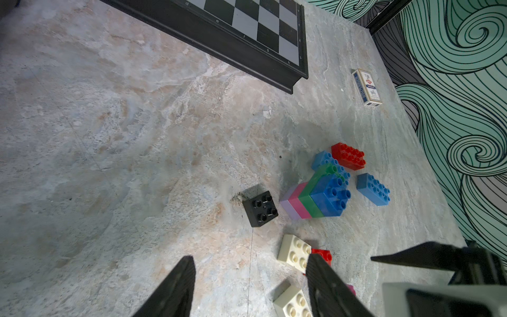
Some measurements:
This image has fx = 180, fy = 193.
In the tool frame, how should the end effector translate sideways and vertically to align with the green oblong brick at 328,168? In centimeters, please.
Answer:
It's 10.0 cm right and 2.2 cm down in the gripper's frame.
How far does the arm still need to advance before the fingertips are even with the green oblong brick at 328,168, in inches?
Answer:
About 5.3 in.
